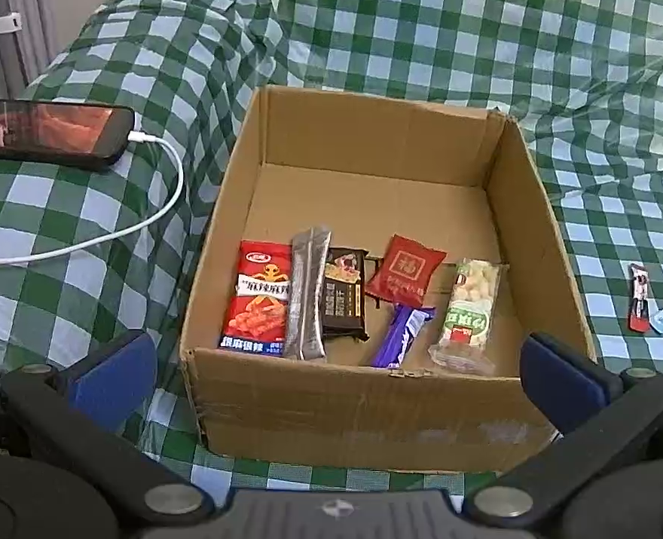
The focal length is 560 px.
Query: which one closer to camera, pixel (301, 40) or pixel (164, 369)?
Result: pixel (164, 369)
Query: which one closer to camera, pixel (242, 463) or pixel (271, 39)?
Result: pixel (242, 463)
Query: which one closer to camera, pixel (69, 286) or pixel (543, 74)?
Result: pixel (69, 286)
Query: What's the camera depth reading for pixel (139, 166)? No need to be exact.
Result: 45 centimetres
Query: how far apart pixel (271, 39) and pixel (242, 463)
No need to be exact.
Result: 56 centimetres
